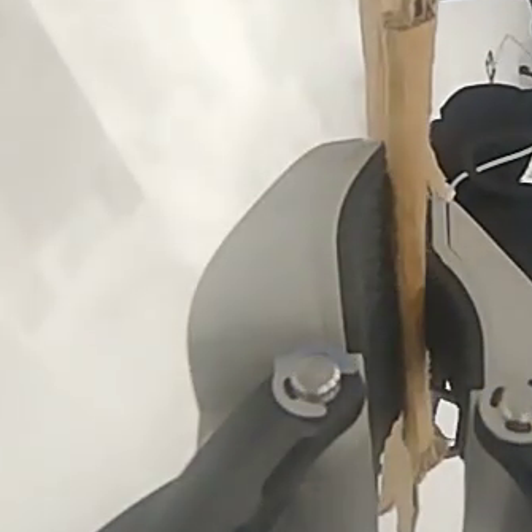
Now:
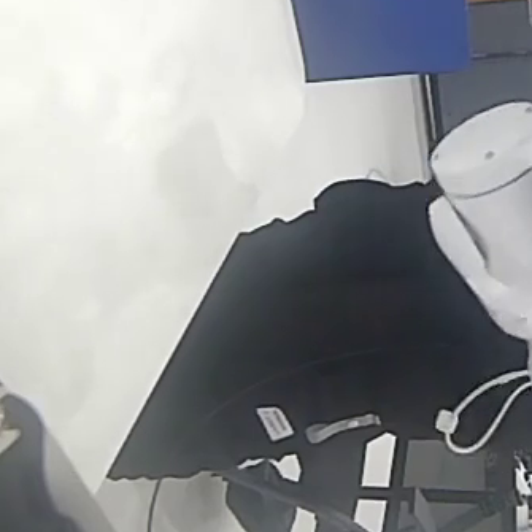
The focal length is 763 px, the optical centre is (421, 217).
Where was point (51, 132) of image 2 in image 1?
[98, 194]
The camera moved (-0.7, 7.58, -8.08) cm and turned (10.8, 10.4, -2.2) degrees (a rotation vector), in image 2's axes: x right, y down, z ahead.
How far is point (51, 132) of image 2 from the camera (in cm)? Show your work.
Match in image 1: (98, 194)
Lens distortion: too large to triangulate
Depth ≈ 34.0 cm
